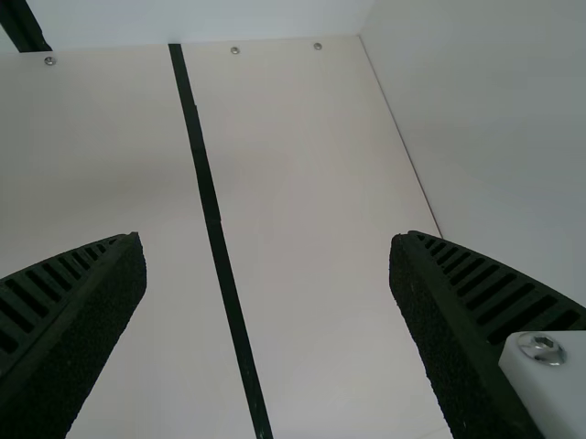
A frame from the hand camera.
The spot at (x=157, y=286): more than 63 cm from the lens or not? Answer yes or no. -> No
